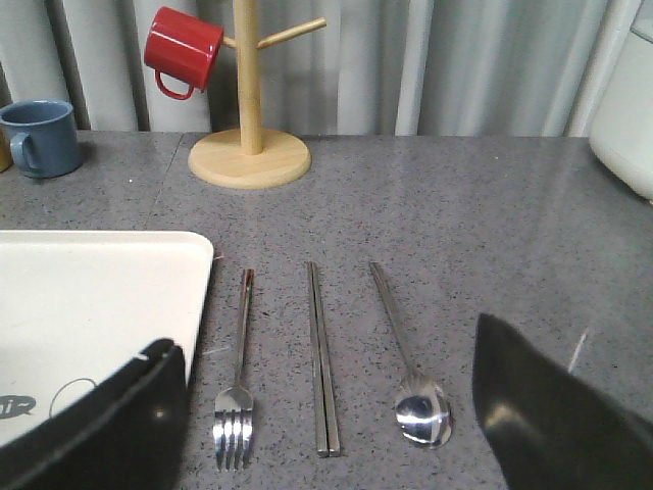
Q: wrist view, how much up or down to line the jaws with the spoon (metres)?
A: down 0.155
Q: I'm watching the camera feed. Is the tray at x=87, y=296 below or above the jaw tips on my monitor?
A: above
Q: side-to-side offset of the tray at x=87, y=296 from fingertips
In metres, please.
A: left 0.197
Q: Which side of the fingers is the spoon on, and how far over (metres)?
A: right 0.061
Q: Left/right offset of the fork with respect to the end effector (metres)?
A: left 0.061
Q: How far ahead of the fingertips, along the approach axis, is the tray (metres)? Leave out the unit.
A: 0.268
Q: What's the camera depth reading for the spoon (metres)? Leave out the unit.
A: 0.333
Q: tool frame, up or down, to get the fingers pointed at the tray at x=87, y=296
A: down
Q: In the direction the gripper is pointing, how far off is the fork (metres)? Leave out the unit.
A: 0.167
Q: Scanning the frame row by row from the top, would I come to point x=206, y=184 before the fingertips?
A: yes
